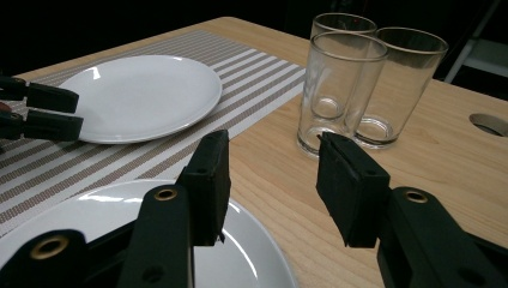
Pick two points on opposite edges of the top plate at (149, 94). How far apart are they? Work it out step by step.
Actual size ~ 17.6 cm
Edges: (75, 112), (219, 80)
Size in pixels = sqrt((219 - 75)**2 + (112 - 80)**2) = 148 px
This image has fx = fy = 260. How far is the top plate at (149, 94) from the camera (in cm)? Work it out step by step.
Depth = focal length * actual size / size in pixels = 260 * 17.6 / 148 = 30.9 cm
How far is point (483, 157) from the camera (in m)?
0.28
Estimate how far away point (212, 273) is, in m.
0.17
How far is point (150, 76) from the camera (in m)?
0.38
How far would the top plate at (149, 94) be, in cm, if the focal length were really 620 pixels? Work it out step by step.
Depth = focal length * actual size / size in pixels = 620 * 17.6 / 148 = 73.7 cm
